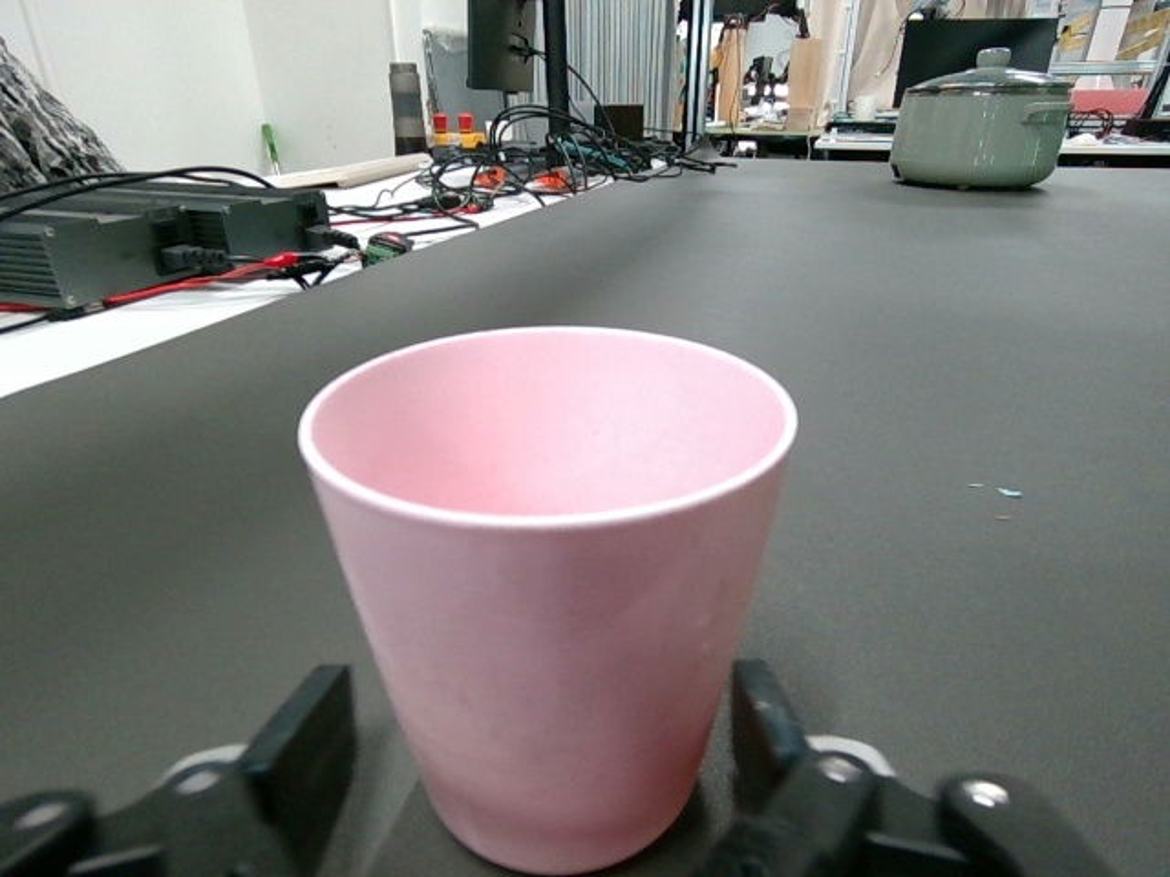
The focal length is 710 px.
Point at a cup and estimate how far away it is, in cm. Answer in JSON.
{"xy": [545, 497], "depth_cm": 15.4}
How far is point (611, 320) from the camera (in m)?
0.44
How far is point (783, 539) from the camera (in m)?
0.22
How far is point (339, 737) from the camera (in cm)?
14.4
